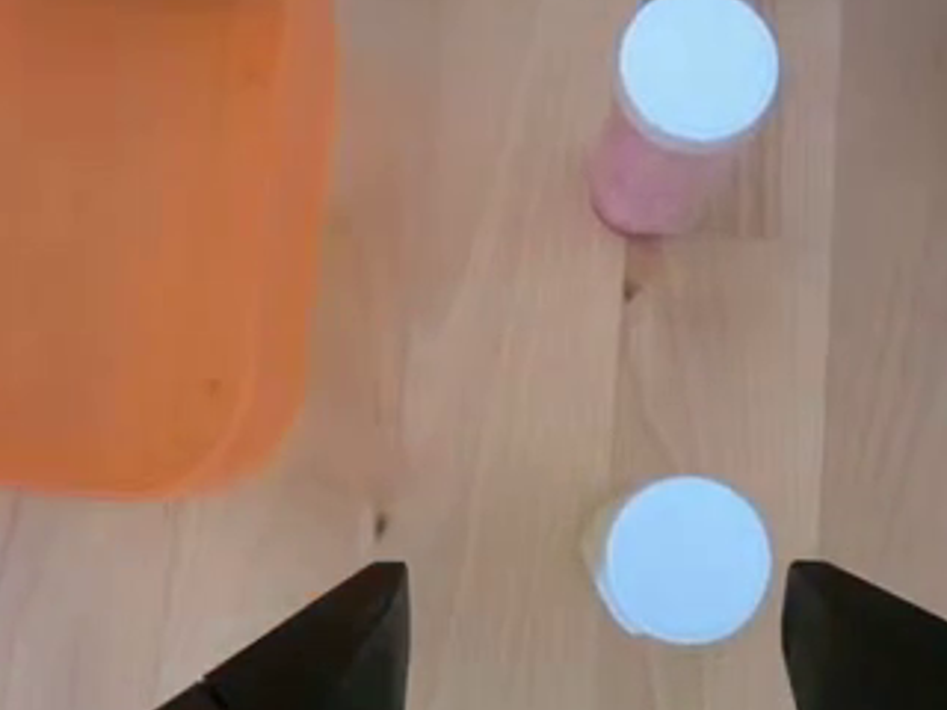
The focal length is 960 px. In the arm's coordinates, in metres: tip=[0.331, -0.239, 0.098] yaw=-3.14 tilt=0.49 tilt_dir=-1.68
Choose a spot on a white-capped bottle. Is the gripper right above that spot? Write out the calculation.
White-capped bottle: at (688, 557)
Going straight down, the gripper lands at: (522, 601)
Offset right in the picture ≈ 0.021 m
Offset up in the picture ≈ 0.008 m
Picture right, in the arm's axes = (cos(yaw), sin(yaw)) = (cos(-3.14), sin(-3.14)) = (-1.000, -0.002)
Picture up, in the arm's axes = (-sin(yaw), cos(yaw)) = (0.002, -1.000)
Move = offset right * picture right + offset up * picture up = 0.021 * (-1.000, -0.002) + 0.008 * (0.002, -1.000) = (-0.021, -0.008) m
Target = tip + move = (0.331, -0.239) + (-0.021, -0.008) = (0.310, -0.247) m
Distance to move = sqrt((-0.021)^2 + (-0.008)^2) = 0.022 m
Lined up (within 0.02 m)? 0.022 >= 0.02, so no
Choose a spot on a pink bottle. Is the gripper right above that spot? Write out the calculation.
Pink bottle: at (688, 87)
Going straight down, the gripper lands at: (522, 601)
Offset right in the picture ≈ 0.022 m
Offset up in the picture ≈ 0.085 m
Picture right, in the arm's axes = (cos(yaw), sin(yaw)) = (cos(-3.14), sin(-3.14)) = (-1.000, -0.002)
Picture up, in the arm's axes = (-sin(yaw), cos(yaw)) = (0.002, -1.000)
Move = offset right * picture right + offset up * picture up = 0.022 * (-1.000, -0.002) + 0.085 * (0.002, -1.000) = (-0.022, -0.085) m
Target = tip + move = (0.331, -0.239) + (-0.022, -0.085) = (0.309, -0.324) m
Distance to move = sqrt((-0.022)^2 + (-0.085)^2) = 0.088 m
Lined up (within 0.02 m)? 0.088 >= 0.02, so no
